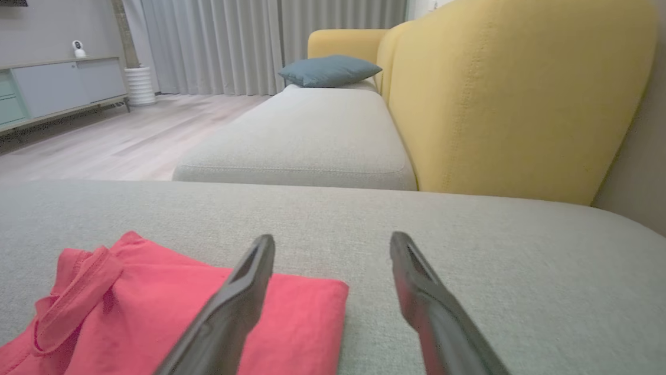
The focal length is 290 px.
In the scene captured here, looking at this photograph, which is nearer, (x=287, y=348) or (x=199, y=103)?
(x=287, y=348)

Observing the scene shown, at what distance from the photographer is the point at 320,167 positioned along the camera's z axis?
62.6cm

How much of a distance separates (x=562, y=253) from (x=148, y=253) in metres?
0.399

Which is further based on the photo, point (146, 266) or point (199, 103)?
point (199, 103)

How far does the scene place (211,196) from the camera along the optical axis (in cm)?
41.0

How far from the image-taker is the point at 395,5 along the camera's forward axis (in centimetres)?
333.8

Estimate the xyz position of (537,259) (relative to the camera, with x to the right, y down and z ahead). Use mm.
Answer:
(206, 72, 285)

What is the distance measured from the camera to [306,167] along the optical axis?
62.6cm

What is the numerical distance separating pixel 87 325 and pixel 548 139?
626 millimetres

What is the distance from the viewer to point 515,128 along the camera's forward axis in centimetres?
49.2

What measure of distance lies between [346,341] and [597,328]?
19.6 centimetres

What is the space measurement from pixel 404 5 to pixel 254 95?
1.984 m

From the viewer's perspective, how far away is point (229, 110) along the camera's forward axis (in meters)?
2.920

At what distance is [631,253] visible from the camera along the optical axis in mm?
309

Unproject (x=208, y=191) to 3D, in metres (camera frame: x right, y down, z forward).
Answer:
(-0.186, 0.006, 0.432)

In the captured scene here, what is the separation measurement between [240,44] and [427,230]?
3.888m

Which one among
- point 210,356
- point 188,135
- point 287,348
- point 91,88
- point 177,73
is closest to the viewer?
point 210,356

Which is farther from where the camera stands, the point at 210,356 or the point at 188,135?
the point at 188,135

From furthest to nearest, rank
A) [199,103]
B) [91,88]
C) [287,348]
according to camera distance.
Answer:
[199,103], [91,88], [287,348]

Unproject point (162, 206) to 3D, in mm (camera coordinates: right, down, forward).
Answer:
(-223, 25, 375)

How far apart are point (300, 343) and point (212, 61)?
13.620 ft

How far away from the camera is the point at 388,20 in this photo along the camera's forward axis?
340.5 centimetres

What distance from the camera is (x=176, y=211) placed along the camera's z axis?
1.182 feet
